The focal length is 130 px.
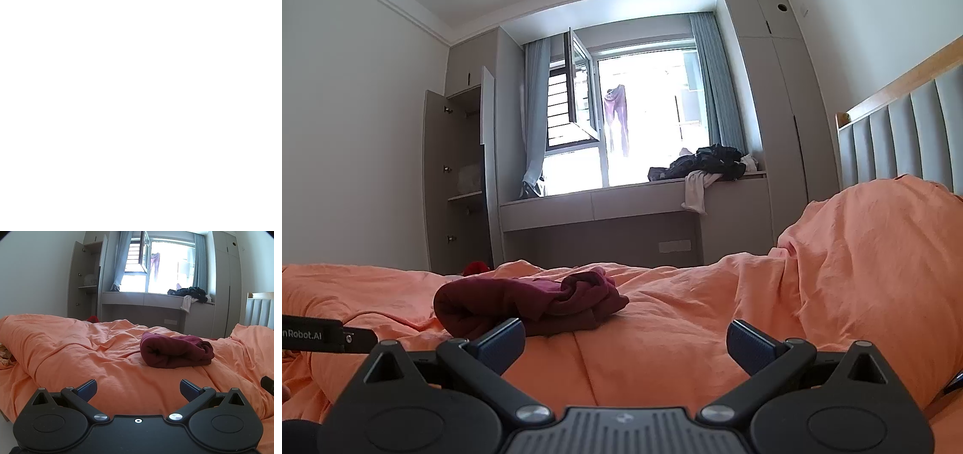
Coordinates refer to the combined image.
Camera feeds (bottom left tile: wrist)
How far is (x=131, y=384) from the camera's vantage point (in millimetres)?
255

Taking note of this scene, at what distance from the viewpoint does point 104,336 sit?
27.10 inches

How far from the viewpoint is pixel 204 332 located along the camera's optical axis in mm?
1857

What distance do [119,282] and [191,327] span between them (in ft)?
4.82

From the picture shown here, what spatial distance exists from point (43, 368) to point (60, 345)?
0.10m

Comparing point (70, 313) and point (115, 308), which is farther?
point (115, 308)

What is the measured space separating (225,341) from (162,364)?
0.50 metres

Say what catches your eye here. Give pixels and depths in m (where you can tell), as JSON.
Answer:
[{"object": "orange duvet", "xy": [85, 354], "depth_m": 0.329}, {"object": "dark red garment", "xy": [176, 352], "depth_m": 0.308}, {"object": "window bench", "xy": [142, 298]}, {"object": "open cupboard", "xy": [85, 280], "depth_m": 1.981}]

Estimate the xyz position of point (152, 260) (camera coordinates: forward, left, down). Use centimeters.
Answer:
(237.0, -27.9, -198.5)

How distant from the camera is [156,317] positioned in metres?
2.41

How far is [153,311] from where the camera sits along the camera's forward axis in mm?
2376

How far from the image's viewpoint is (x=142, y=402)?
0.22 meters

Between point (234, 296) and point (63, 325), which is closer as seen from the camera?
point (63, 325)

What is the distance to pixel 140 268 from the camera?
2299 mm

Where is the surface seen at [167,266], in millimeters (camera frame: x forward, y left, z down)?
(2341, -596, -1827)

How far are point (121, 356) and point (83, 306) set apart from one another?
2227 millimetres

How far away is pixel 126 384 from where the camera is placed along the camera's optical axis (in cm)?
25.3

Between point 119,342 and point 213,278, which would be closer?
point 119,342
